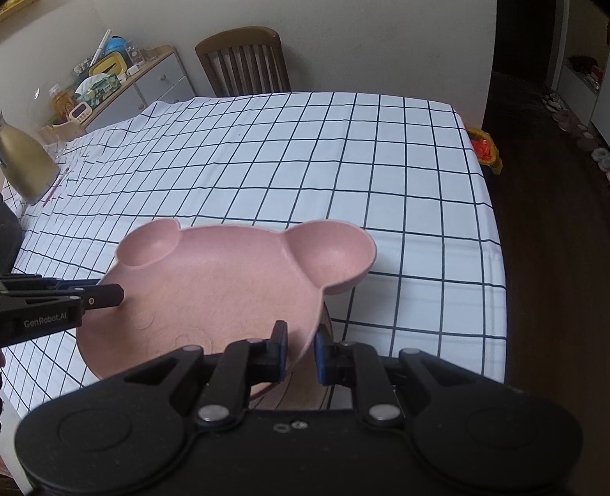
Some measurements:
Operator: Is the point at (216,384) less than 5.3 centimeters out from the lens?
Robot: no
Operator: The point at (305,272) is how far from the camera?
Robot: ~18.4 centimeters
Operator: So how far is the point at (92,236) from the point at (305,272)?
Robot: ~37.6 centimeters
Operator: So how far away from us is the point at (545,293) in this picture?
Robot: ~85.9 centimeters
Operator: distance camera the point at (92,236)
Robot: ~36.3 centimeters
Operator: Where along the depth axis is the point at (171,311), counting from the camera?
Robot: ~19.0 centimeters
